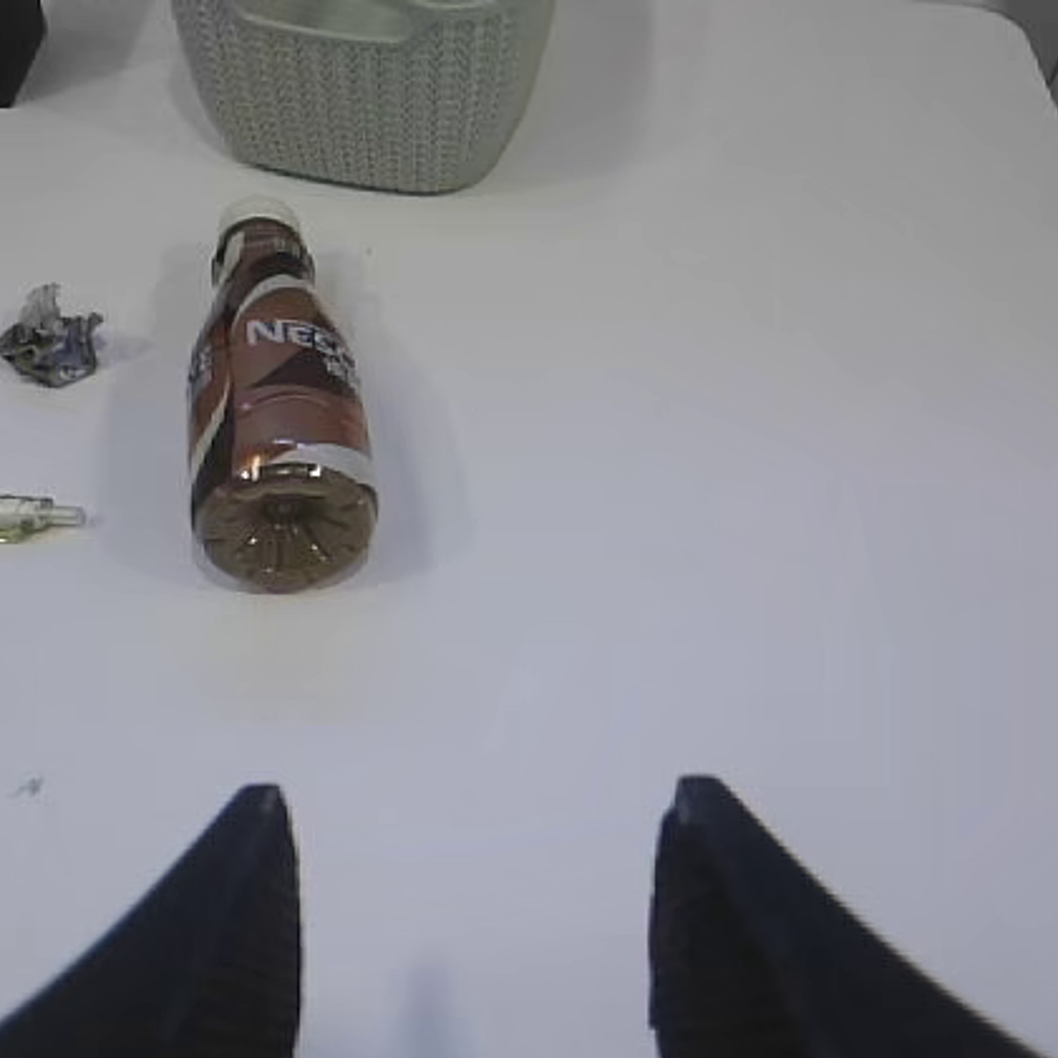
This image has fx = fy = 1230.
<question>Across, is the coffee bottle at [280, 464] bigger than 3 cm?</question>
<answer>Yes</answer>
